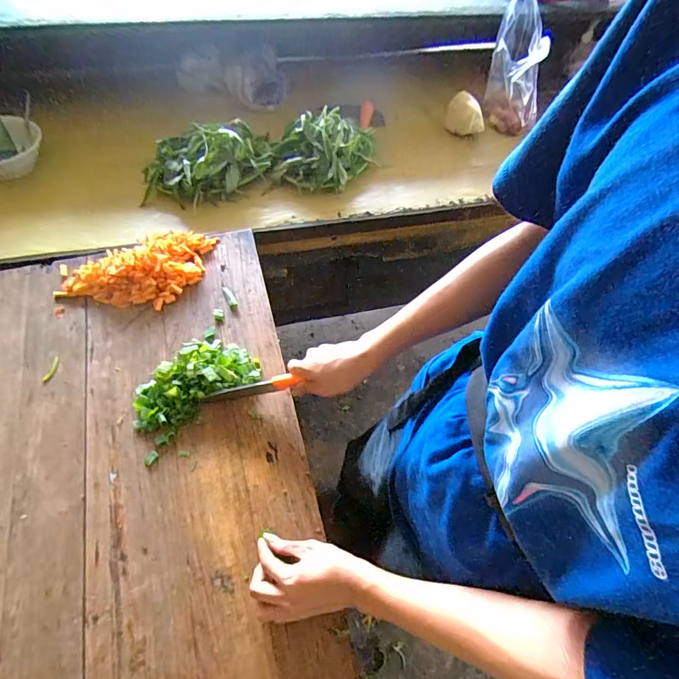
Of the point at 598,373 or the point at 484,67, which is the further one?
the point at 484,67

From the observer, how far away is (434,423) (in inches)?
15.91

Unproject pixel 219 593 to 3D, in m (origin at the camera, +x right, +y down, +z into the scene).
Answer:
(-0.137, 0.295, 0.477)

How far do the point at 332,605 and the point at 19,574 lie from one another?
1.200ft

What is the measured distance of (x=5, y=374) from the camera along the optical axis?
2.046ft

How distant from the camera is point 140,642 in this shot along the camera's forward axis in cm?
45.4

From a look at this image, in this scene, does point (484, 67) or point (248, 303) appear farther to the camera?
point (484, 67)

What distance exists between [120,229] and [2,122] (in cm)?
30.2

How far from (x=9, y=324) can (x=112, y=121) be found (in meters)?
0.52

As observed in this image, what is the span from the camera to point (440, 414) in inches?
15.86

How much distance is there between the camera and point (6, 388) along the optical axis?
611mm

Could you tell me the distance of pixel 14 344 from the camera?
653mm

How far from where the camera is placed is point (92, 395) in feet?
2.00

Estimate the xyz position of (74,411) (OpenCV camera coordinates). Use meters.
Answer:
(-0.363, 0.101, 0.594)

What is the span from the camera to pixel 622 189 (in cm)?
18.8

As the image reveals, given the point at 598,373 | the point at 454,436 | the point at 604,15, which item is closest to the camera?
the point at 598,373

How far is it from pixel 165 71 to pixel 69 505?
90.5cm

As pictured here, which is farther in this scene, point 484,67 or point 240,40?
point 484,67

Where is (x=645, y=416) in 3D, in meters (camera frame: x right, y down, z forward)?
(0.131, 0.033, 0.169)

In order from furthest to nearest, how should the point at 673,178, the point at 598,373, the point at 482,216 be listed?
the point at 482,216
the point at 598,373
the point at 673,178

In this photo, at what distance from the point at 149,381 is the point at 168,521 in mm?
196

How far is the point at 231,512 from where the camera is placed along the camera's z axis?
1.696ft

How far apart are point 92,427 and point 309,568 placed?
0.36 metres
